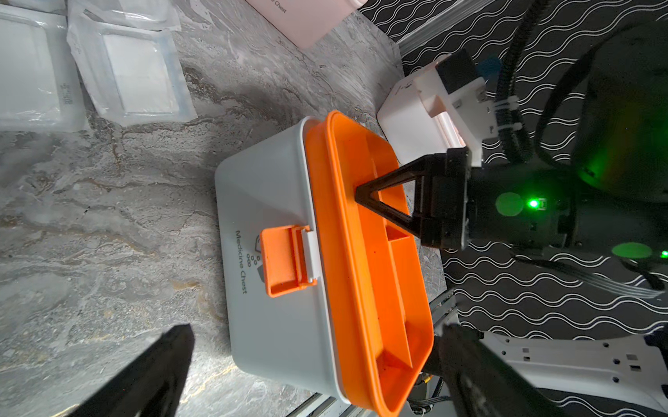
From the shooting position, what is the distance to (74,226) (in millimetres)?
201

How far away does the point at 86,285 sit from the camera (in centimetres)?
20.4

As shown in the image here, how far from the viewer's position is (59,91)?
7.92 inches

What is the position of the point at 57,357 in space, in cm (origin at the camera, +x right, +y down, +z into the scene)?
(-20.4, 10.3, 18.7)

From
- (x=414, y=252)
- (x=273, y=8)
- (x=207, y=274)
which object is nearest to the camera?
(x=207, y=274)

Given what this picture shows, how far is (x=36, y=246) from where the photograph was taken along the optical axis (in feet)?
0.60

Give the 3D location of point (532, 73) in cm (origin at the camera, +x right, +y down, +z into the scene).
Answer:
(48.6, -31.2, 65.7)

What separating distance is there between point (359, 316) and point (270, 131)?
27.8cm

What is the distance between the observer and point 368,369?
0.18 meters

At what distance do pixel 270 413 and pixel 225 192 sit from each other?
0.24 m

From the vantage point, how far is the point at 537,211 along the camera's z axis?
0.19 m

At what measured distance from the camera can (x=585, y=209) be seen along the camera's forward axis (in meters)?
0.17

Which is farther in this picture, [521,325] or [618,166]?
[521,325]

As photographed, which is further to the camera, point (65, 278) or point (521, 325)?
point (521, 325)

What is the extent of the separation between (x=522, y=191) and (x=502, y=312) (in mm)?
663

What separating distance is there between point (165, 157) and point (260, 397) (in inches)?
10.54

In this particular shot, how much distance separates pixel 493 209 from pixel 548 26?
717mm

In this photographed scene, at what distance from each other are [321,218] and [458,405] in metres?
0.13

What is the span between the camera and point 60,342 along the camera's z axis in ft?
0.62

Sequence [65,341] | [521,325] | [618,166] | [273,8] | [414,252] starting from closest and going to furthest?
1. [618,166]
2. [65,341]
3. [414,252]
4. [273,8]
5. [521,325]

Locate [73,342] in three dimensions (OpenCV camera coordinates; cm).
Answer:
(-19.9, 9.6, 19.4)

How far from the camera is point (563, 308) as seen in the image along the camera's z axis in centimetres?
64.0

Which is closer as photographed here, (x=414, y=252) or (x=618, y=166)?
(x=618, y=166)
